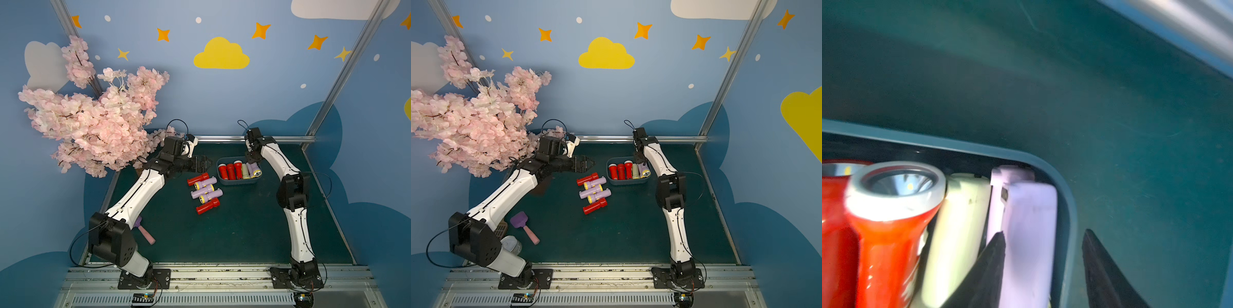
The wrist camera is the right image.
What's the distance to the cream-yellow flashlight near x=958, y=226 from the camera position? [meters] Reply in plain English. About 0.140m.
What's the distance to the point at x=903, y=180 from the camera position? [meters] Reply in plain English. About 0.113m.
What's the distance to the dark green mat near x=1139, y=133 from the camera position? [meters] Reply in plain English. About 0.206m.
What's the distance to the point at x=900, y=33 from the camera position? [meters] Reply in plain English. About 0.149m.
